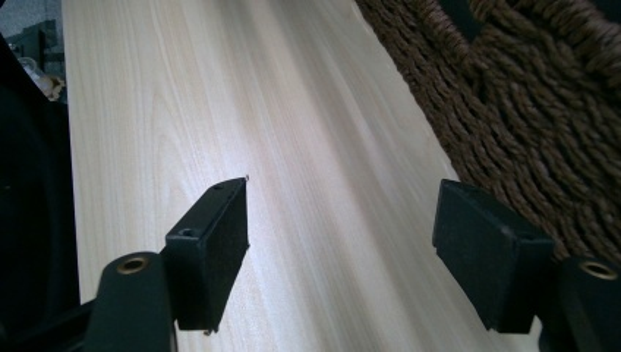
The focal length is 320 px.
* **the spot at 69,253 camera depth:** 25.3 centimetres
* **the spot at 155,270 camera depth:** 6.4 centimetres
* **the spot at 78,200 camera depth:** 21.6 centimetres
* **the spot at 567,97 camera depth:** 11.0 centimetres
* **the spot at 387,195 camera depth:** 20.4 centimetres
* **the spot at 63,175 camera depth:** 29.7 centimetres
